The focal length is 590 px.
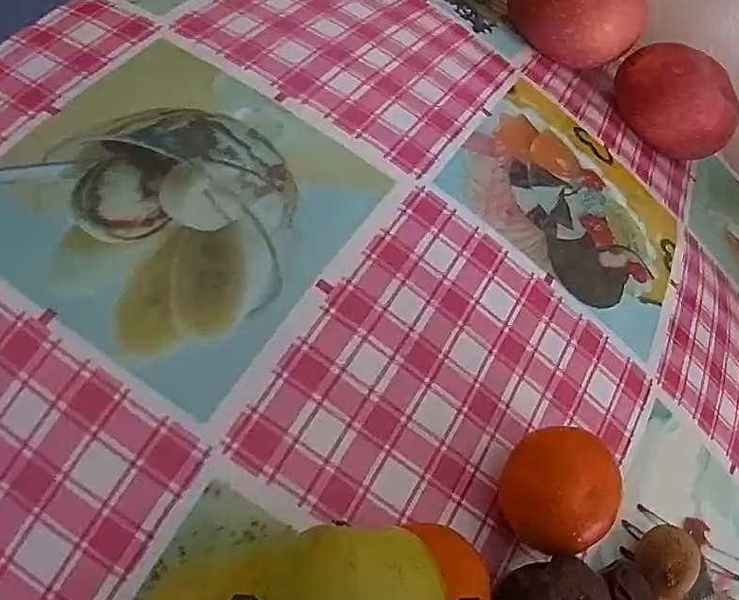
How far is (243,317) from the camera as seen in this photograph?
0.17 metres

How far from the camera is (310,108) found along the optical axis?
8.52 inches

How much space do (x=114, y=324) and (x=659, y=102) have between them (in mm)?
298

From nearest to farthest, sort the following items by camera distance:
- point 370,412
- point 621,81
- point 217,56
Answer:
point 370,412 → point 217,56 → point 621,81

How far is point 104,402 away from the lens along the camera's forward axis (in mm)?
142

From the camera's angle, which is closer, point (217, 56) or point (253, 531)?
point (253, 531)

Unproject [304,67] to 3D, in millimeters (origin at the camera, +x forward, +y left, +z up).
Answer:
(226, 25, 97)

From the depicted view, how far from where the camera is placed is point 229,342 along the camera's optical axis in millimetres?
164

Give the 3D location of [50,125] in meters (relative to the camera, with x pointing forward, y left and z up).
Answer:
(0.176, 0.107, 0.067)

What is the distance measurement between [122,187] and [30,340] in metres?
0.06

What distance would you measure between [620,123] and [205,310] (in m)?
0.28

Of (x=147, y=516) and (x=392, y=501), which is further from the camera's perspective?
(x=392, y=501)

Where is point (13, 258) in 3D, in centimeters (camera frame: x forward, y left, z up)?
(15.0, 10.4, 1.9)

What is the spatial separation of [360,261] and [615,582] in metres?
0.14

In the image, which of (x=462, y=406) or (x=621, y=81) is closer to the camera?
(x=462, y=406)

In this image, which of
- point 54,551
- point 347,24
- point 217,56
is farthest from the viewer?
point 347,24

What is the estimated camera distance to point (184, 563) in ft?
0.43

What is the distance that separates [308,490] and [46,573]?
0.245 ft

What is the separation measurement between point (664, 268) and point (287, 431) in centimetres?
20.3

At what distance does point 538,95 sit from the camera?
0.930 feet

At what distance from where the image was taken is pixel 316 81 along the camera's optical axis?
22.4 cm

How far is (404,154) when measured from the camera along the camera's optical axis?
22.1 centimetres

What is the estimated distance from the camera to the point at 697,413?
8.88 inches
